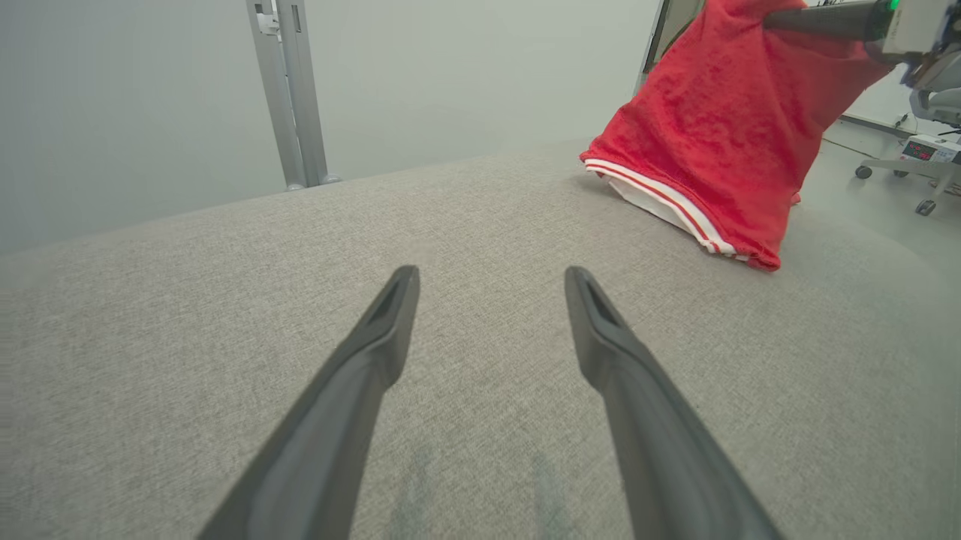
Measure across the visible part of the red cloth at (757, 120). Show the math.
Real span ~ 15.3 cm
Opposite edges: (660, 62), (816, 156)
Span in pixels = sqrt((816 - 660)**2 + (156 - 62)**2) = 182 px
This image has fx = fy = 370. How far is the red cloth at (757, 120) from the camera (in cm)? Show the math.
Depth = focal length * real span / span in pixels = 370 * 15.3 / 182 = 31.1 cm
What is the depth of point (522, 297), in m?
0.227
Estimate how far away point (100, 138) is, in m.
0.444
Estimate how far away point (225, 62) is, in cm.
49.4
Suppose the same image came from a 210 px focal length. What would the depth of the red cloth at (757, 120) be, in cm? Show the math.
Depth = focal length * real span / span in pixels = 210 * 15.3 / 182 = 17.7 cm
